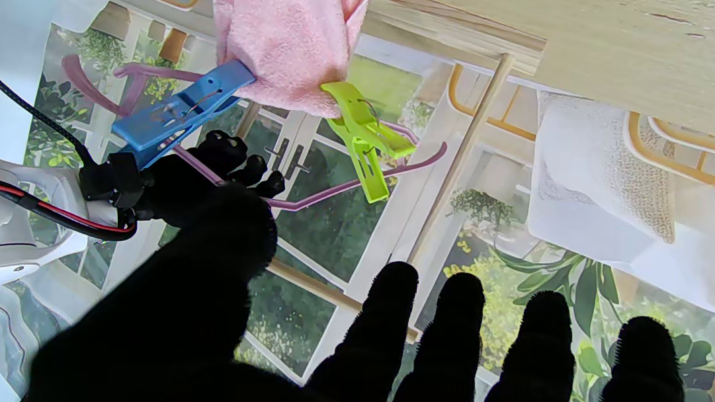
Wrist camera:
Prompt: Depth to pixel (208, 105), please. Report lengths in mm. No need to be exact. Digits only.
Response: 378

Prompt: Depth of pixel (23, 135) from the viewer in mm? No need to be exact. Digits only.
Response: 1061

Prompt: Which object lies further away from the lens, pixel (391, 70) or pixel (151, 145)?
Response: pixel (391, 70)

Prompt: Camera distance of pixel (649, 298) in mm? No need to be exact. Digits only.
Response: 458

Prompt: Please report the distance between the lens and pixel (619, 192). Report lengths in mm. No need to be exact. Digits only.
Response: 489

Prompt: What's the depth of pixel (313, 142) in this frame in mm? No need to be exact. Digits only.
Response: 748

